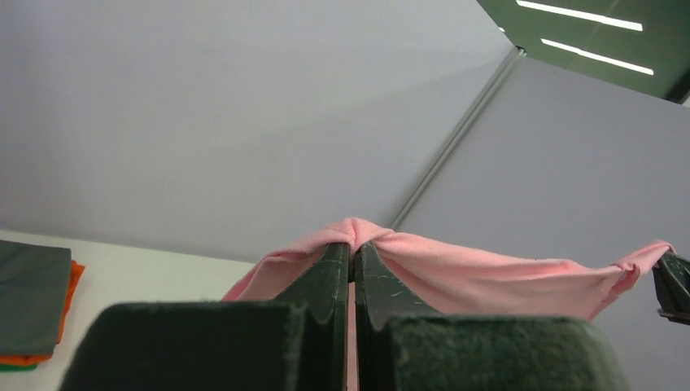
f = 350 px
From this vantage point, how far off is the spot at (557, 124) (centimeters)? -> 95.4cm
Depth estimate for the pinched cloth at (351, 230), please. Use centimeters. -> 13.7cm
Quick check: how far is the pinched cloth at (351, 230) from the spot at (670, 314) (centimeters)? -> 51.9cm
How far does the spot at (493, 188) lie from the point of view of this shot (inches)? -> 40.8in
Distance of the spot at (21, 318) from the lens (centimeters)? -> 51.1cm
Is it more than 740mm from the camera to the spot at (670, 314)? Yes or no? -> No
